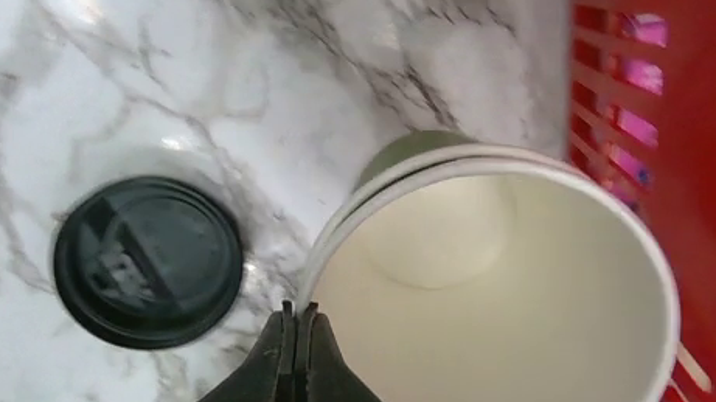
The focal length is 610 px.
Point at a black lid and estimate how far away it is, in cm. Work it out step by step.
Pixel: (148, 253)
Endpoints: (55, 263), (241, 263)
Size in the image = 241 - 55 = 186 px
Real size ~ 9.1 cm
Depth = focal length * real size / size in the image = 610 * 9.1 / 186 = 29.8 cm
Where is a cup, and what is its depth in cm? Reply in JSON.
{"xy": [497, 297], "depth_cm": 19.7}
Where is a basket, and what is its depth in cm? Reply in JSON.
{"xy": [693, 118], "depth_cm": 17.1}
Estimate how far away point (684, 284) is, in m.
0.18
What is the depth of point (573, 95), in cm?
28.3
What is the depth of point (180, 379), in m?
0.36
